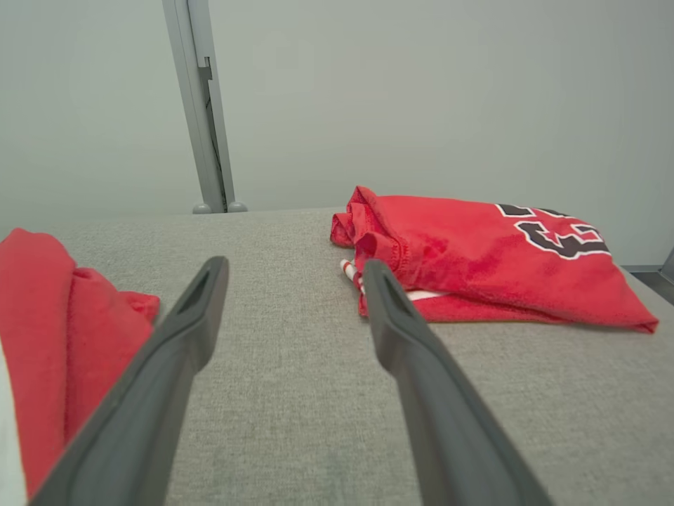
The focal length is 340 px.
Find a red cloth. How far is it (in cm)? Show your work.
Location: (517, 261)
Opposite edges: (355, 248), (626, 283)
Size in the image = √((626 − 355)² + (283 − 248)²) = 273 px
Actual size ≈ 19.6 cm
Distance from the camera = focal length × actual size ÷ size in the image = 340 × 19.6 ÷ 273 = 24.4 cm
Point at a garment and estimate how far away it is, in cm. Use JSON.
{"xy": [0, 336], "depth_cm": 13.5}
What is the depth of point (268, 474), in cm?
15.4
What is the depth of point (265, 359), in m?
0.204
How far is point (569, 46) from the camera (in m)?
0.542
